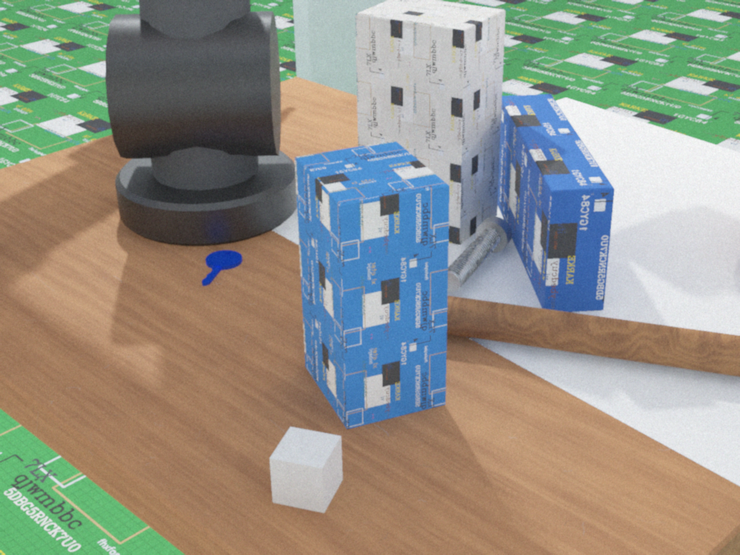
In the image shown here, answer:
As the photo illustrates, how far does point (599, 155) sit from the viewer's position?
3.293ft

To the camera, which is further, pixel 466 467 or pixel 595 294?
pixel 595 294

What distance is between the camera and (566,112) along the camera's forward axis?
43.38 inches

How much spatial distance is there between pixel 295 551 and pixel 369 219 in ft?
0.56

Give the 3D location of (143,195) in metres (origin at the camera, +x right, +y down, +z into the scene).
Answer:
(-0.171, -0.062, 0.855)

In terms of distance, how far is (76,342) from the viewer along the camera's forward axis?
28.90 inches

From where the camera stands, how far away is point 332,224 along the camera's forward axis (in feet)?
1.95

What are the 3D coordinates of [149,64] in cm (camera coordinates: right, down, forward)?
(-15.9, -15.4, 81.3)

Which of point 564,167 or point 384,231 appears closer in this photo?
point 384,231

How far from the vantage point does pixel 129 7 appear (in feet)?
14.16

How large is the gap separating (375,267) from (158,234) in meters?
0.30

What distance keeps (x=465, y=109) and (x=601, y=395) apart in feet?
0.79

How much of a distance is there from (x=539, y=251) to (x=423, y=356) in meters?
0.16

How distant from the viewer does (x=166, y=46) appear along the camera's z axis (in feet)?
2.68

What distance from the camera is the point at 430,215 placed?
23.67 inches

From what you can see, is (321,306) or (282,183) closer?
(321,306)

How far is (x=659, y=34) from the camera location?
3.88 m
